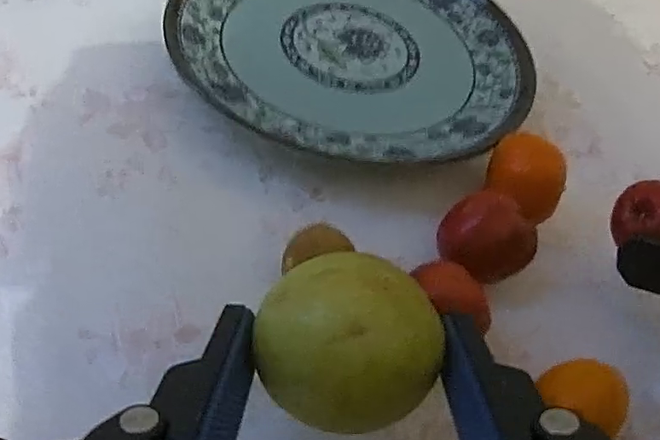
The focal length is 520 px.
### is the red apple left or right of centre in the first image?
right

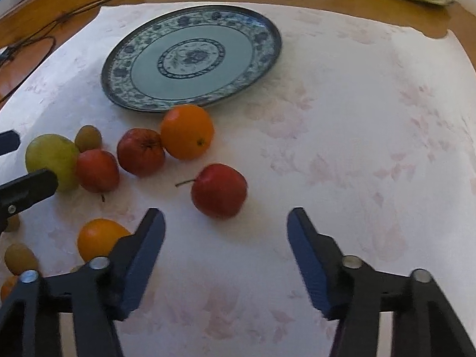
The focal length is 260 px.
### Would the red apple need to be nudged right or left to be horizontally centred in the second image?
right

